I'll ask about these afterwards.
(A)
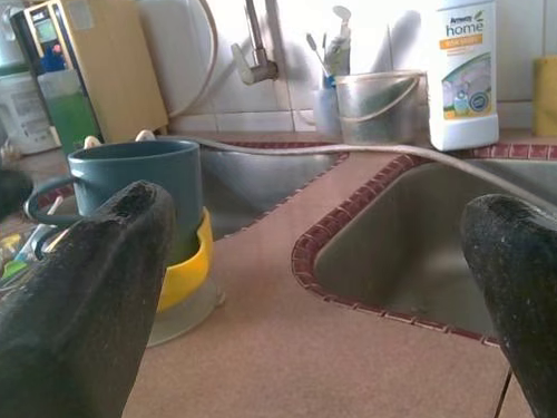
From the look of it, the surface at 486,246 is 8.7 centimeters from the camera.
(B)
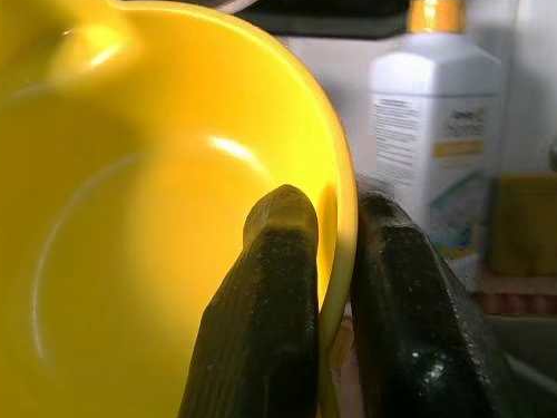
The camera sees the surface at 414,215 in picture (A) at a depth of 54.4 centimeters.
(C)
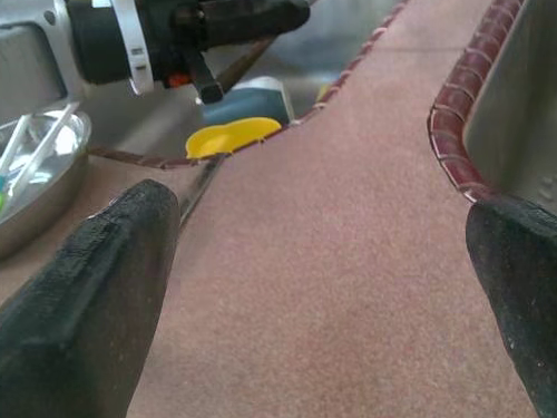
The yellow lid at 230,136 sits 48.4 centimeters from the camera.
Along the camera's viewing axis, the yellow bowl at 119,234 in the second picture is 15.1 centimeters out.
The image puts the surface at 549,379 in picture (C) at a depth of 7.3 centimeters.
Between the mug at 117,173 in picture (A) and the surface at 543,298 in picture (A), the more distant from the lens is the mug at 117,173 in picture (A).
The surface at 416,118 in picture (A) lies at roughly 55.2 centimeters from the camera.
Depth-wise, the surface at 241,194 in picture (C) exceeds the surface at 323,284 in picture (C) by 5.5 centimeters.
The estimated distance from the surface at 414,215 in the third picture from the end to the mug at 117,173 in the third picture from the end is 38.4 centimeters.
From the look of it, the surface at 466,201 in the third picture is 17.1 centimeters from the camera.
